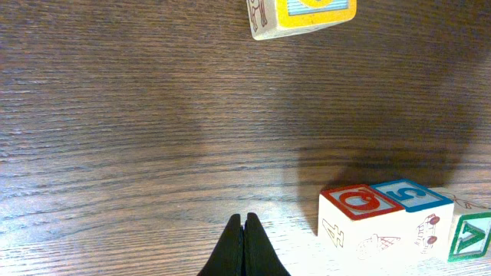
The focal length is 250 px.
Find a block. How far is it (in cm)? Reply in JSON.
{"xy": [280, 18], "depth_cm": 8.0}
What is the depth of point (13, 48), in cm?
8.9
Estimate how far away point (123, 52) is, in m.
0.10
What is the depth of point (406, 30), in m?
0.13
